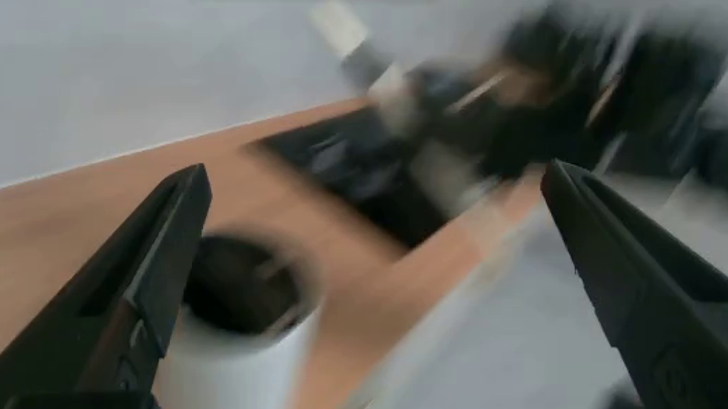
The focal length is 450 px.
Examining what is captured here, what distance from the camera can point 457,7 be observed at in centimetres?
161.6

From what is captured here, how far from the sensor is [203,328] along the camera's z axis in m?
0.35

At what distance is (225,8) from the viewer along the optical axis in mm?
833

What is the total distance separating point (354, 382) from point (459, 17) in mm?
1476

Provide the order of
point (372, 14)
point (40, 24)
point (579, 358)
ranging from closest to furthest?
point (40, 24), point (372, 14), point (579, 358)

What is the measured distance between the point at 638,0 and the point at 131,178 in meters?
2.12

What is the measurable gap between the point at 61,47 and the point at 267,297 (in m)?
0.55

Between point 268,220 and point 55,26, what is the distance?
0.44 m

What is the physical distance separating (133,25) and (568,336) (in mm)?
1671

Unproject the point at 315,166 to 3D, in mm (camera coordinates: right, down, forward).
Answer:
(-110, -86, 997)

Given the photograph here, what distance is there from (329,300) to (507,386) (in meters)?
1.09

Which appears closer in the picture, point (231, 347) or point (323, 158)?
point (231, 347)

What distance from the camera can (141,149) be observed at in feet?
2.78

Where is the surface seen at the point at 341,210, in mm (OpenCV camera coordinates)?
(-46, 12, 893)

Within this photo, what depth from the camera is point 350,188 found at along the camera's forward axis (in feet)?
3.18

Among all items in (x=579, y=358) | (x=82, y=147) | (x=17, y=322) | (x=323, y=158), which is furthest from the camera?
(x=579, y=358)

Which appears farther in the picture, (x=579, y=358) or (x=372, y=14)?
(x=579, y=358)

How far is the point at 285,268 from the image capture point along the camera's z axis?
431 mm

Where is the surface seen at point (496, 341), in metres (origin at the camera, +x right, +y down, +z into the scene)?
(0.468, 0.487, 1.601)

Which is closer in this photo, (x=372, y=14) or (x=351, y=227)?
(x=351, y=227)

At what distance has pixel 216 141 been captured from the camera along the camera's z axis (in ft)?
3.13

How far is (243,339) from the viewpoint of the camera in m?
0.35

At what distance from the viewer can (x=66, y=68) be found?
2.172 ft
